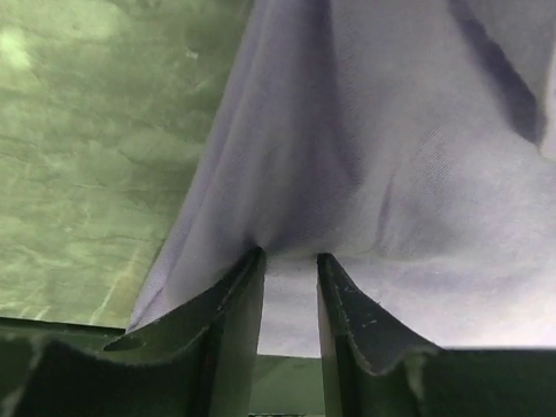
1. What's the distance to the spot at pixel (457, 138) from the camera position?
A: 0.121 m
B: 0.262 m
C: 0.570 m
A
2. Give an estimate of the distance between the spot at pixel (55, 178) and the spot at pixel (87, 153). Use m.
0.012 m
3. What distance is there between the spot at pixel (113, 165) and the spot at pixel (199, 182)?
A: 0.022 m
B: 0.043 m
A
4. Let me check the distance from the spot at pixel (457, 138) to the spot at pixel (17, 32).
A: 0.022 m
B: 0.038 m
C: 0.063 m
D: 0.106 m
D
5. depth from camera for the spot at pixel (534, 16)
A: 0.096 m
B: 0.916 m
C: 0.433 m
D: 0.204 m
A
6. please estimate depth for the spot at pixel (55, 178)
A: 0.165 m
B: 0.117 m
B
